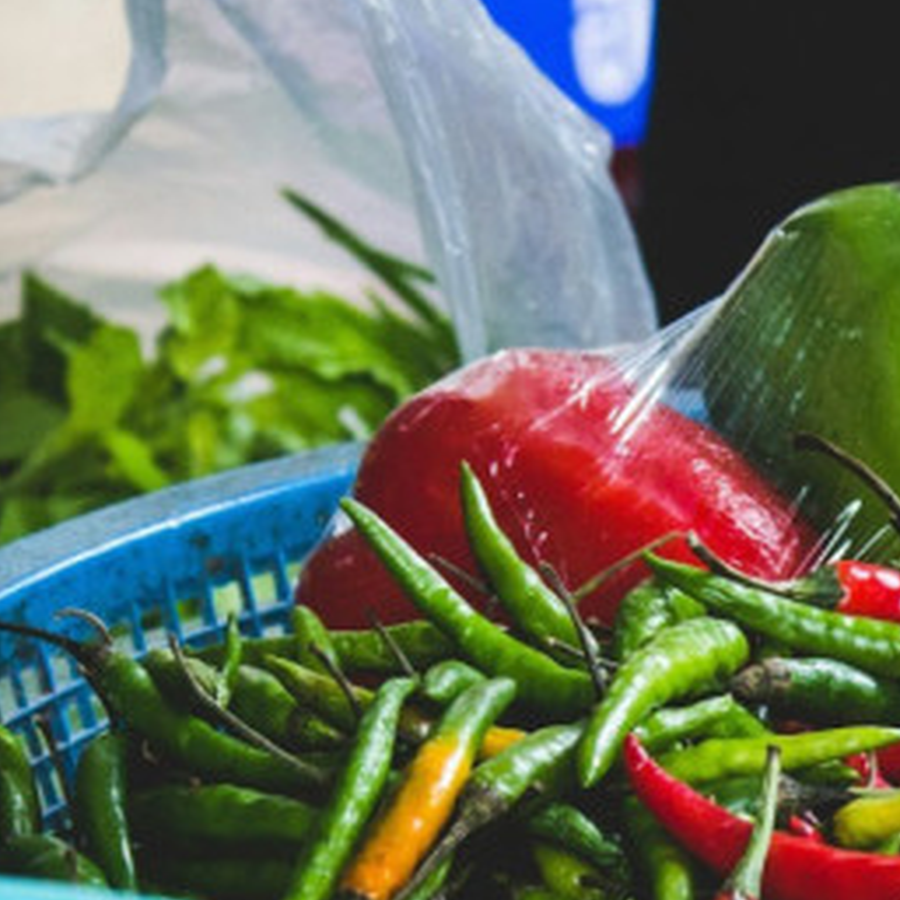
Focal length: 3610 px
Relative to the camera, the spot at (520,232) sits at a depth of 81 centimeters.
Relative to the camera, the red bell pepper at (555,485) sits at a depth of 67 centimeters.
The z-distance from the camera to the spot at (68,407) is 90 centimeters.
The distance between the lens and the spot at (243,866) is 59 centimeters.
